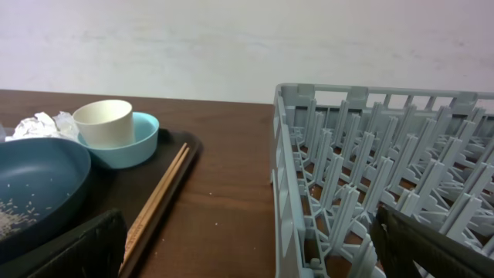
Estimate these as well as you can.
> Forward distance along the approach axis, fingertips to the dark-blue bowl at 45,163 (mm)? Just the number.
239
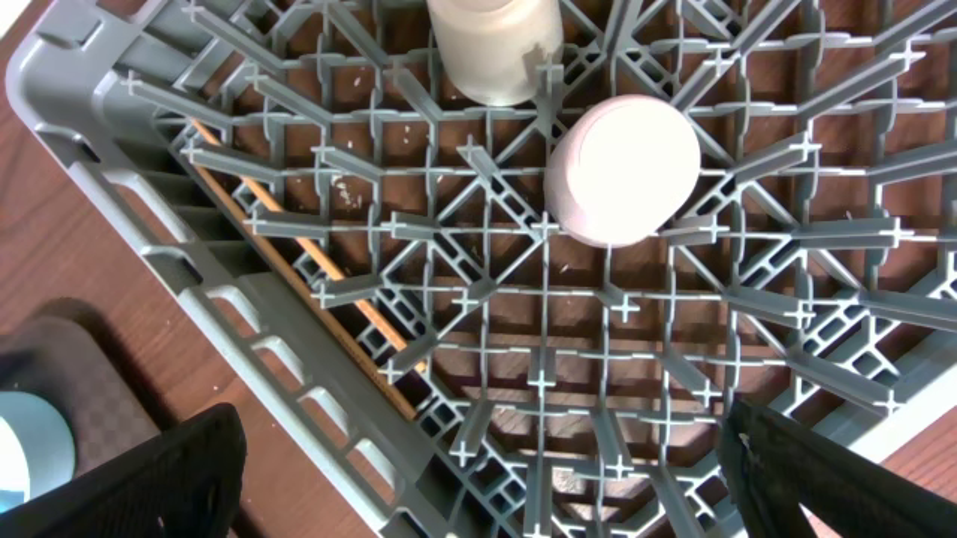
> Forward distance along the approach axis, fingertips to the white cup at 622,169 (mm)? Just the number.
135
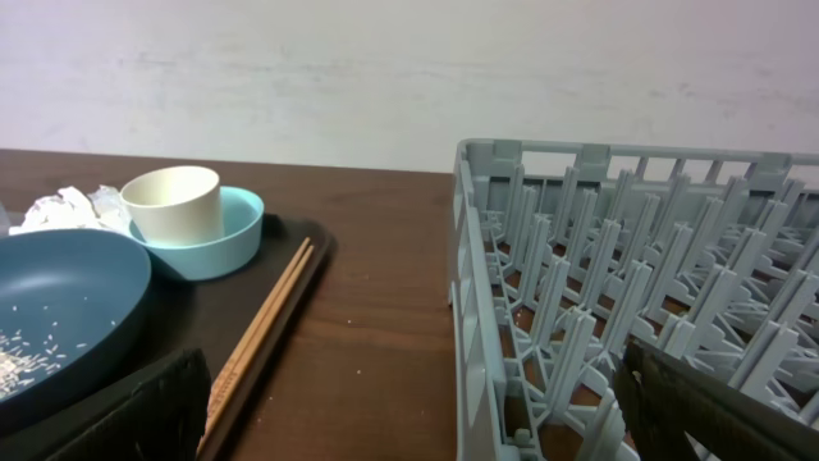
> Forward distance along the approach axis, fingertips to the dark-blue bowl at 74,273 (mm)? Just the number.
238
